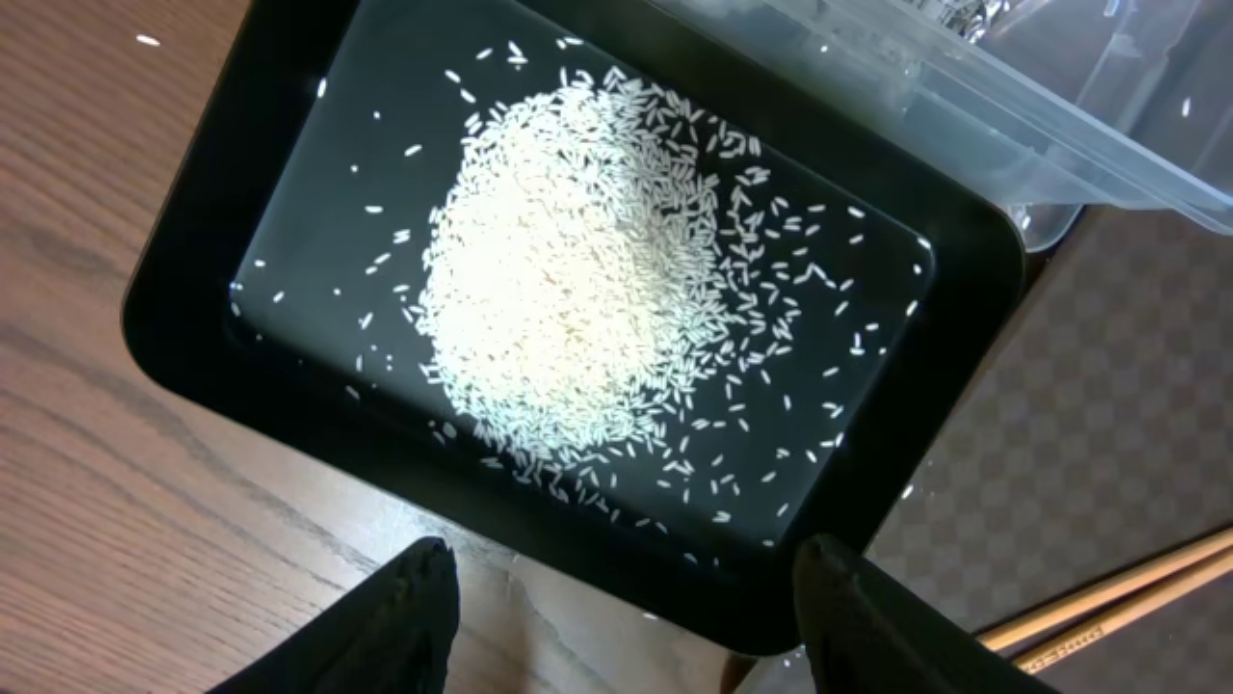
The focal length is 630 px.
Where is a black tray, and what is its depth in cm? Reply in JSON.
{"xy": [259, 363], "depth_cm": 24.8}
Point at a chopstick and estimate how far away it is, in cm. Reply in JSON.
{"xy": [1166, 565], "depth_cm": 28.6}
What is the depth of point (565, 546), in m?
0.245
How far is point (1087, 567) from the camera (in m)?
0.284
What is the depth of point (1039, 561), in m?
0.283
